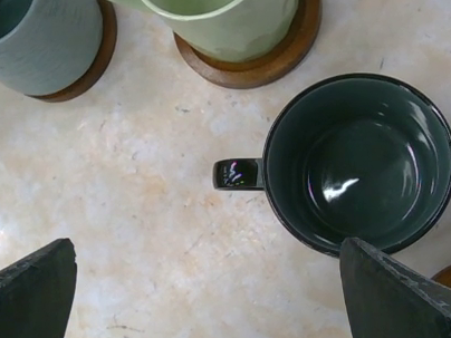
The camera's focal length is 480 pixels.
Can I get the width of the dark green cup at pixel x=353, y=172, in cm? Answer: The dark green cup at pixel x=353, y=172: about 9.0 cm.
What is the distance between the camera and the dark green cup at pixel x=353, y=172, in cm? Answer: Roughly 30.7 cm from the viewpoint.
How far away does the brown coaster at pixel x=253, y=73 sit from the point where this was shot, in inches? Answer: Roughly 13.3 in.
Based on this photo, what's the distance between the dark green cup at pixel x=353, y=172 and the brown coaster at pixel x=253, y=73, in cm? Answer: The distance is about 9.8 cm.
